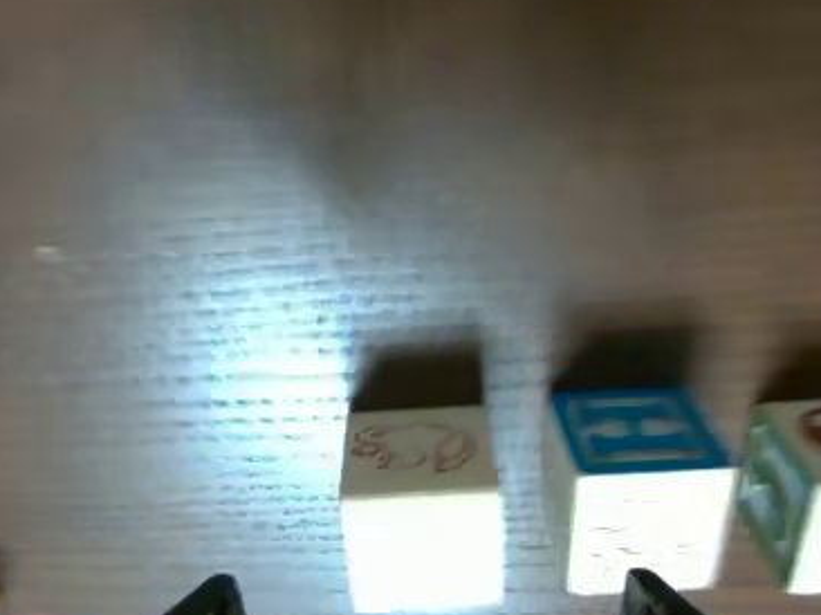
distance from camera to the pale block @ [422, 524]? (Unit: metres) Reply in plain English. Measured from the camera, the pale block @ [422, 524] is 0.140 metres away.
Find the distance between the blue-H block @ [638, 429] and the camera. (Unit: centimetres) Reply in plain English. From the lens, the blue-H block @ [638, 429] is about 14.9 centimetres away.
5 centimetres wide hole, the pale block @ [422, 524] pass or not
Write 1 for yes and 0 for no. 1
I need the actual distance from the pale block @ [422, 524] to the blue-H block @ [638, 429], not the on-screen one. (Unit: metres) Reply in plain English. The distance separating the pale block @ [422, 524] and the blue-H block @ [638, 429] is roughly 0.048 metres.
